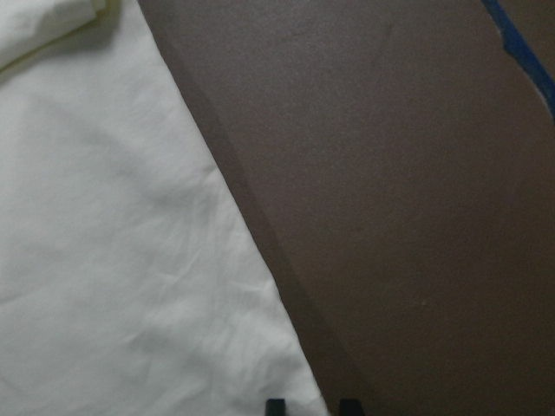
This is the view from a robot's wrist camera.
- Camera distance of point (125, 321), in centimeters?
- I'd say 17.0 centimeters.
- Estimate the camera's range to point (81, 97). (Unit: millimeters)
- It's roughly 200 millimeters from the lens.
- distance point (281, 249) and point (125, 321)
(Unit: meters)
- Around 0.073 meters.
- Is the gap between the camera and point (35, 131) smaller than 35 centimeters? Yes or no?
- Yes.
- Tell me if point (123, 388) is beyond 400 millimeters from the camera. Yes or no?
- No.
